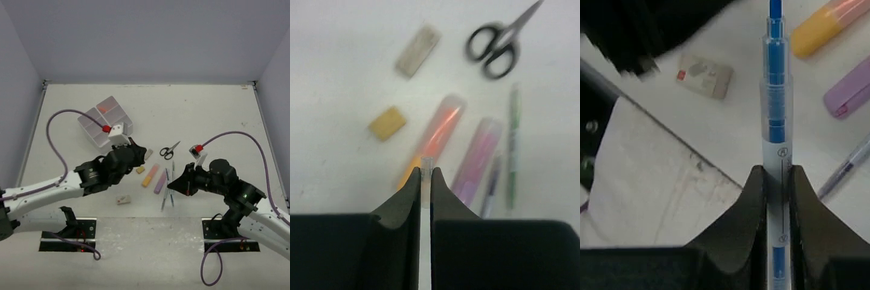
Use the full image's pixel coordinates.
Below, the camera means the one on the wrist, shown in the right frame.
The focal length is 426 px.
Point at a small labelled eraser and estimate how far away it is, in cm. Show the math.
Pixel: (703, 76)
Opposite edges: (698, 93), (709, 59)
Apparent span = √((709 − 698)² + (93 − 59)²) = 36 px
Real span ≈ 3.2 cm
Depth = focal length × real span ÷ apparent span = 426 × 3.2 ÷ 36 = 37.9 cm
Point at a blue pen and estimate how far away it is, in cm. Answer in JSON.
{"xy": [774, 80], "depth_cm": 12.2}
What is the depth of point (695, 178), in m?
0.390
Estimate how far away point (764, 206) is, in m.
0.102
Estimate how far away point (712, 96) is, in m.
0.374
